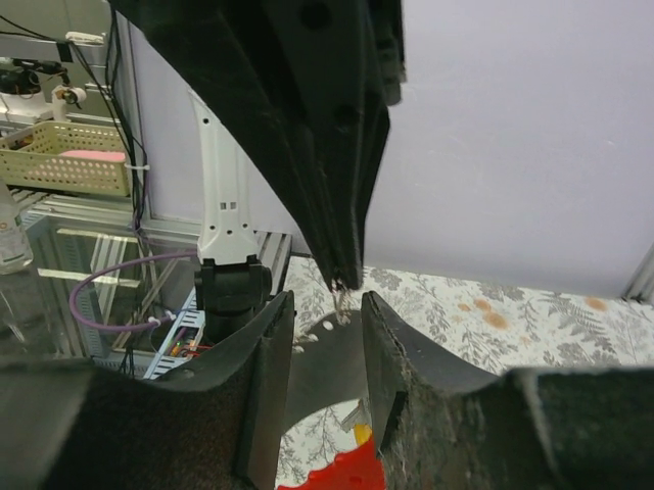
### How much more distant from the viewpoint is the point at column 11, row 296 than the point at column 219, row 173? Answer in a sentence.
The point at column 11, row 296 sits deeper in the scene than the point at column 219, row 173, by 166 mm.

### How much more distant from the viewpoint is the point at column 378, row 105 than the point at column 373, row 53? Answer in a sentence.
The point at column 378, row 105 sits deeper in the scene than the point at column 373, row 53, by 25 mm.

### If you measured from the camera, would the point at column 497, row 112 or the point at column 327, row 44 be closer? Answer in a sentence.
Between the point at column 497, row 112 and the point at column 327, row 44, the one more in the foreground is the point at column 327, row 44.

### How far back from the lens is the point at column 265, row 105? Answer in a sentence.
The point at column 265, row 105 sits 114 mm from the camera.

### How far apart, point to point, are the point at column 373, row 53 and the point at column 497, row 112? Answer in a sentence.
The point at column 373, row 53 and the point at column 497, row 112 are 627 mm apart.

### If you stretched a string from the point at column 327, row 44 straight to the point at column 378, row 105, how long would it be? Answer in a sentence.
From the point at column 327, row 44 to the point at column 378, row 105 it is 55 mm.

